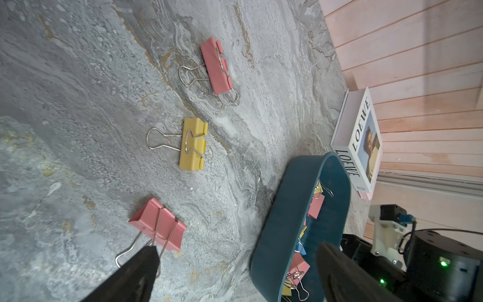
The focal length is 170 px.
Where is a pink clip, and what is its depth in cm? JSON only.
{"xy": [143, 220], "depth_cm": 14.5}
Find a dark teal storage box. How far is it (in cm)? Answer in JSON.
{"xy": [307, 168], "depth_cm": 25.6}
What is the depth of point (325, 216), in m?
0.34
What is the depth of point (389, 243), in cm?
28.7
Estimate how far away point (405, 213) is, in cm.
30.6
